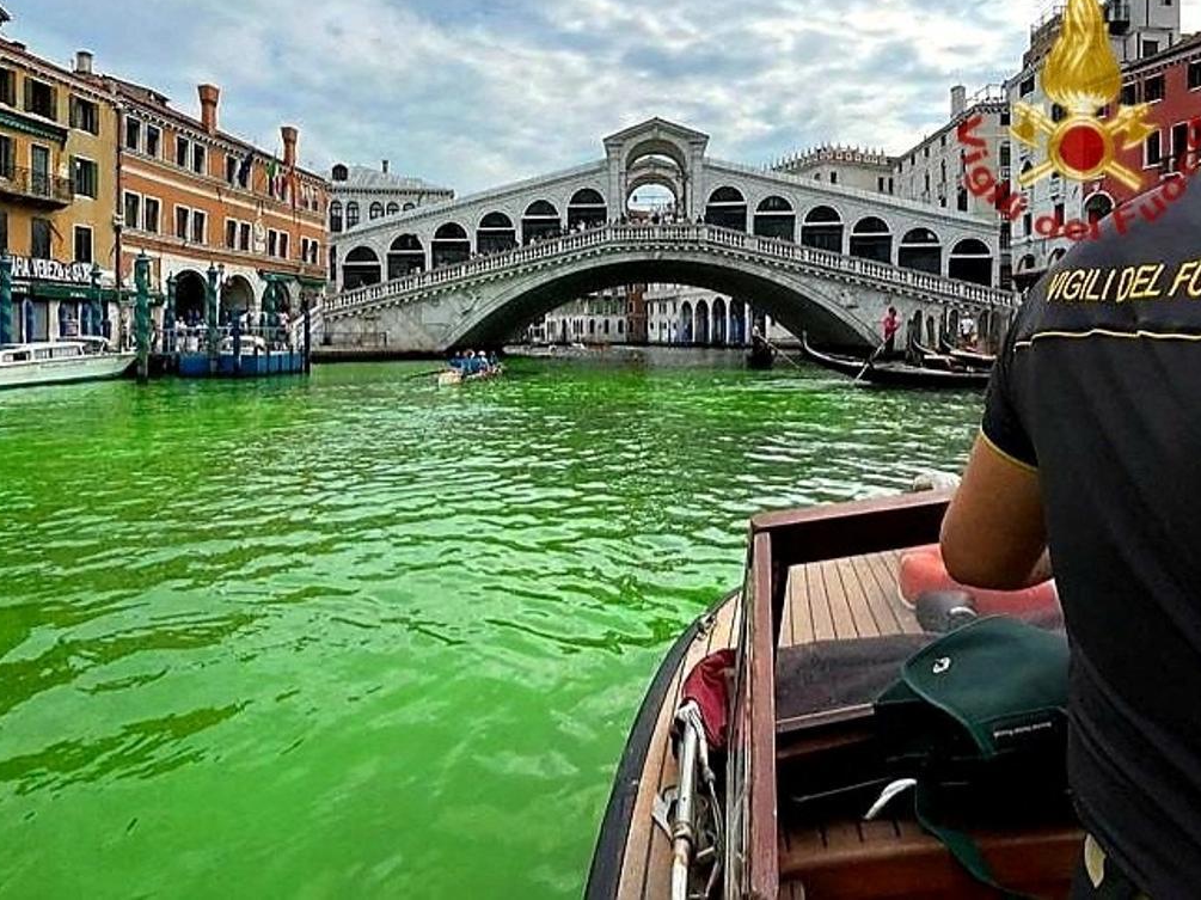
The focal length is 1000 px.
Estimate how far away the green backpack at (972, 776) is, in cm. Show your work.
Opposite edges: (1006, 617), (1006, 899)
Actual size ≈ 40.3 cm
Apparent size = 899 - 617 = 282 px
Distance from the camera = focal length * actual size / apparent size = 1000 * 40.3 / 282 = 142.9 cm
